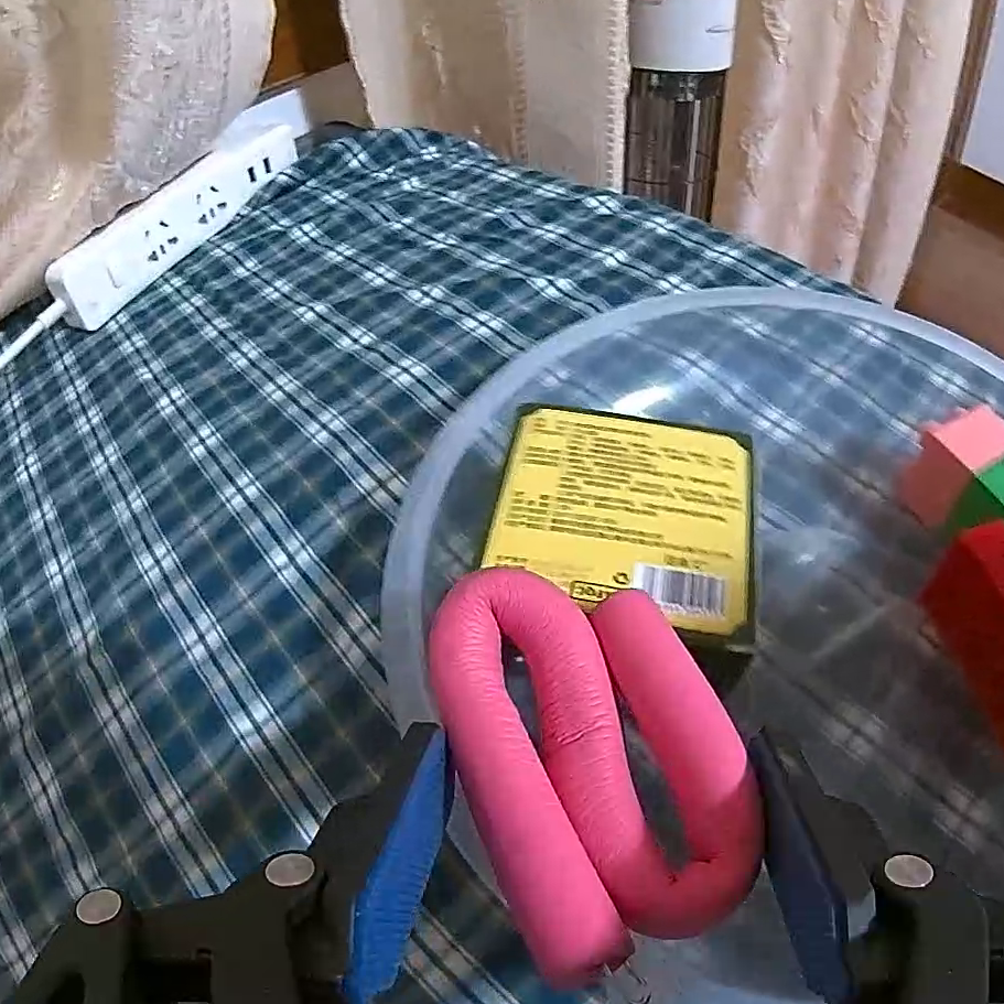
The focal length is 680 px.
Q: If someone wrongly assumed the pink-on-green block located at <959, 447> and the bent pink foam roller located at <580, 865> were equally far from the camera, would they overestimate or underestimate how big the pink-on-green block located at <959, 447> is compared with the bent pink foam roller?
(A) overestimate
(B) underestimate
A: (B)
Q: Is it true or false that the pink-on-green block located at <959, 447> lies on the side of the bent pink foam roller opposite the left?
(A) true
(B) false
A: (A)
Q: Facing the camera, which way do I nudge the bent pink foam roller so it gets nearer the pink-on-green block located at <959, 447>, my right or left?
(A) left
(B) right
A: (A)
Q: In 'the pink-on-green block located at <959, 447> is ___ the camera than the bent pink foam roller', which phrase, farther from or closer to, would make the sentence right?
(A) closer to
(B) farther from
A: (B)
Q: If the photo were read like a map with north at the top, which of the pink-on-green block located at <959, 447> or the bent pink foam roller would be further north?
(A) the bent pink foam roller
(B) the pink-on-green block
A: (B)
